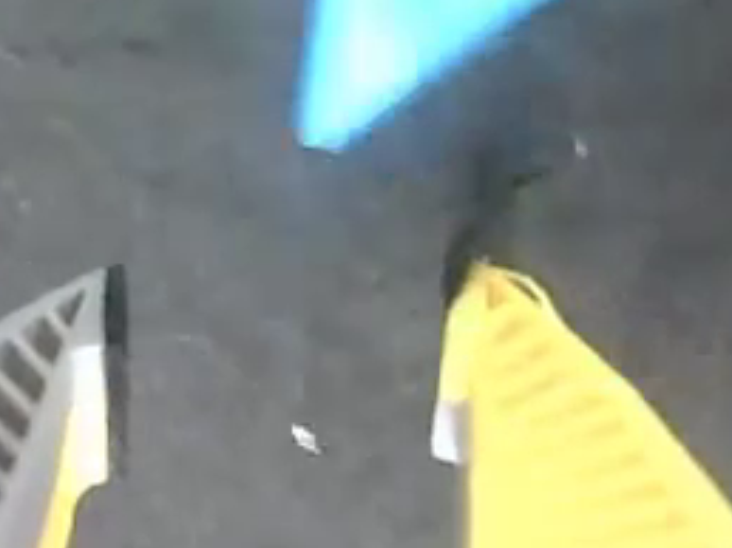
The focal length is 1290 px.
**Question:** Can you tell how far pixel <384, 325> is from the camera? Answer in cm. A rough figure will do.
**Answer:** 18

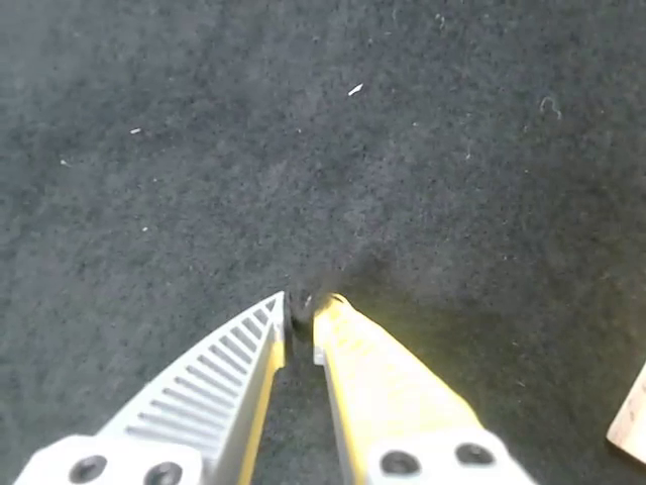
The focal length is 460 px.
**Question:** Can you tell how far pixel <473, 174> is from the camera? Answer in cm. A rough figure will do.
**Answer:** 14

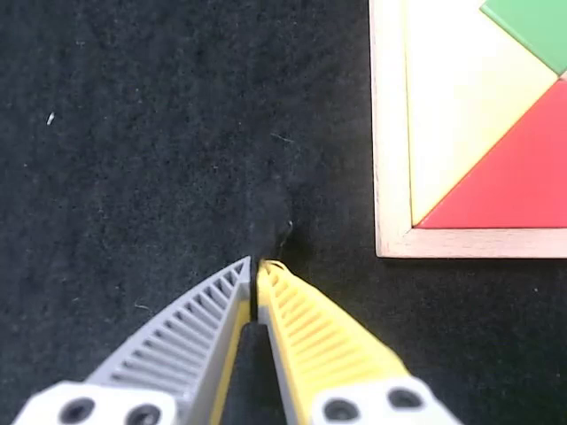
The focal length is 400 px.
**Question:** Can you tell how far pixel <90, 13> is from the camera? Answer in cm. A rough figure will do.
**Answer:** 16

